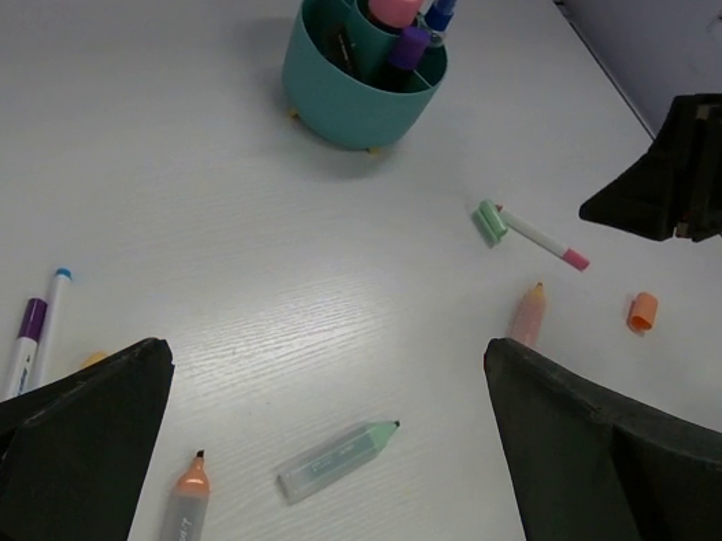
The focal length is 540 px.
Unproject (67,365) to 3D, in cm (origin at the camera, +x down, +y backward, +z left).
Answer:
(6.4, -35.5, 19.9)

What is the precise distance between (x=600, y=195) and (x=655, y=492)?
40.9 cm

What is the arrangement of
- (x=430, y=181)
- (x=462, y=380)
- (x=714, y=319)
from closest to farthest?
(x=462, y=380) < (x=430, y=181) < (x=714, y=319)

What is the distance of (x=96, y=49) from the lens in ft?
1.613

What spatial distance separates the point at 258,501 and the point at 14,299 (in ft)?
0.720

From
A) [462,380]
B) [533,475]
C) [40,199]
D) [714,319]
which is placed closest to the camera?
[533,475]

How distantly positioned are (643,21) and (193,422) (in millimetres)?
846

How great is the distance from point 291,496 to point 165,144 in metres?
0.313

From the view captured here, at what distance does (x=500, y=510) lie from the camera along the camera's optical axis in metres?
0.421

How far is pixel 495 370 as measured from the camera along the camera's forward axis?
14.7 centimetres

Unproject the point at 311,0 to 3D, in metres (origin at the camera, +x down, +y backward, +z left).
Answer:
(-0.250, -0.503, 0.046)

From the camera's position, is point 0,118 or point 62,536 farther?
point 0,118

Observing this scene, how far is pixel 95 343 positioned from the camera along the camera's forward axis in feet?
1.208

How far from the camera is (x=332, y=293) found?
459 millimetres

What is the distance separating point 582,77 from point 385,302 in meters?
0.529

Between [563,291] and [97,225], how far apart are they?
44.7 cm

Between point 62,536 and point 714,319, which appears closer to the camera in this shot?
point 62,536

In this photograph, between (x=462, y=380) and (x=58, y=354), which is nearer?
(x=58, y=354)

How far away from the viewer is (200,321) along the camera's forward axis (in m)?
0.404

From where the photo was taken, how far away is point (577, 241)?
0.610 meters

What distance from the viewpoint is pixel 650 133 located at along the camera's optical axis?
0.790 m

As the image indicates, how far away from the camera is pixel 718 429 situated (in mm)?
552

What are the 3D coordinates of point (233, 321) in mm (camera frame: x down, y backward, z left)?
(40, -414, 99)
